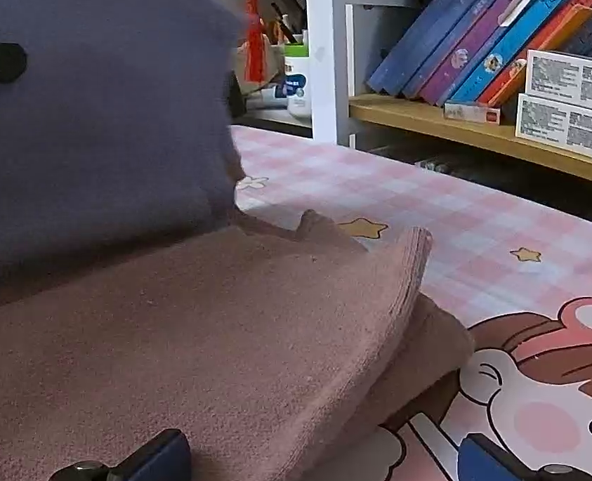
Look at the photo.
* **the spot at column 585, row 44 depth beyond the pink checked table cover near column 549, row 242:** 74 millimetres
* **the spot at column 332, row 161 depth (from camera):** 496 millimetres
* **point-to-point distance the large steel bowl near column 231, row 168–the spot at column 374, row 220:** no large steel bowl visible
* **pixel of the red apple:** not in view
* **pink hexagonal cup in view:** no
